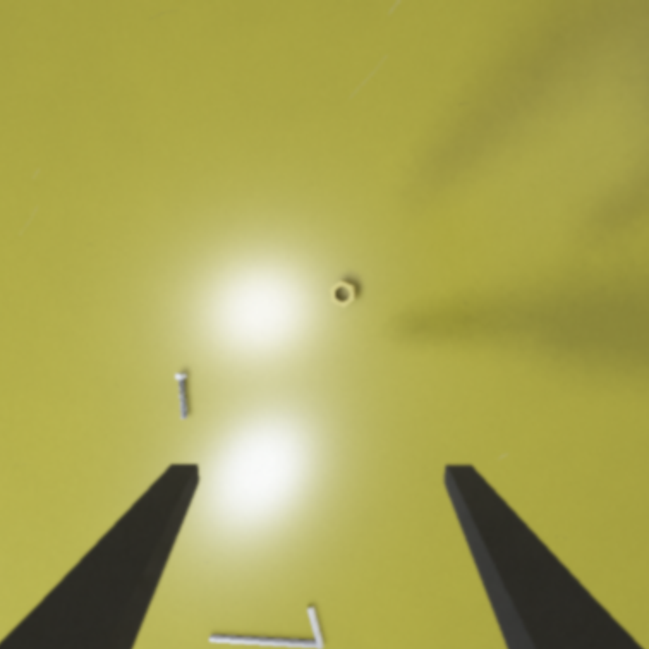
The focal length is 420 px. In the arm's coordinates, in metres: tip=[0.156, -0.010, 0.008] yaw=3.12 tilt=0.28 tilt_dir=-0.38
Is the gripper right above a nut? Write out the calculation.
Nut: at (335, 296)
Going straight down, the gripper lands at: (372, 368)
Offset right in the image ≈ -0.016 m
Offset up in the image ≈ 0.033 m
Image right, in the arm's axes = (cos(yaw), sin(yaw)) = (cos(3.12), sin(3.12)) = (-1.000, 0.022)
Image up, in the arm's axes = (-sin(yaw), cos(yaw)) = (-0.022, -1.000)
Move = offset right * image right + offset up * image up = -0.016 * (-1.000, 0.022) + 0.033 * (-0.022, -1.000) = (0.015, -0.033) m
Goal = tip + move = (0.156, -0.010) + (0.015, -0.033) = (0.171, -0.043) m
Distance to move = sqrt(0.015^2 + (-0.033)^2) = 0.036 m
Lined up (within 0.02 m)? 0.036 >= 0.02, so no
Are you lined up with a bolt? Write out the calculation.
Bolt: at (182, 394)
Going straight down, the gripper lands at: (372, 368)
Offset right in the image ≈ -0.094 m
Offset up in the image ≈ -0.021 m
Image right, in the arm's axes = (cos(yaw), sin(yaw)) = (cos(3.12), sin(3.12)) = (-1.000, 0.022)
Image up, in the arm's axes = (-sin(yaw), cos(yaw)) = (-0.022, -1.000)
Move = offset right * image right + offset up * image up = -0.094 * (-1.000, 0.022) + (-0.021) * (-0.022, -1.000) = (0.094, 0.019) m
Goal = tip + move = (0.156, -0.010) + (0.094, 0.019) = (0.250, 0.009) m
Distance to move = sqrt(0.094^2 + 0.019^2) = 0.096 m
Lined up (within 0.02 m)? 0.096 >= 0.02, so no
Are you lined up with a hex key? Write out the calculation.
Hex key: at (277, 639)
Going straight down, the gripper lands at: (372, 368)
Offset right in the image ≈ -0.047 m
Offset up in the image ≈ -0.160 m
Image right, in the arm's axes = (cos(yaw), sin(yaw)) = (cos(3.12), sin(3.12)) = (-1.000, 0.022)
Image up, in the arm's axes = (-sin(yaw), cos(yaw)) = (-0.022, -1.000)
Move = offset right * image right + offset up * image up = -0.047 * (-1.000, 0.022) + (-0.160) * (-0.022, -1.000) = (0.051, 0.159) m
Goal = tip + move = (0.156, -0.010) + (0.051, 0.159) = (0.207, 0.149) m
Distance to move = sqrt(0.051^2 + 0.159^2) = 0.167 m
Lined up (within 0.02 m)? 0.167 >= 0.02, so no
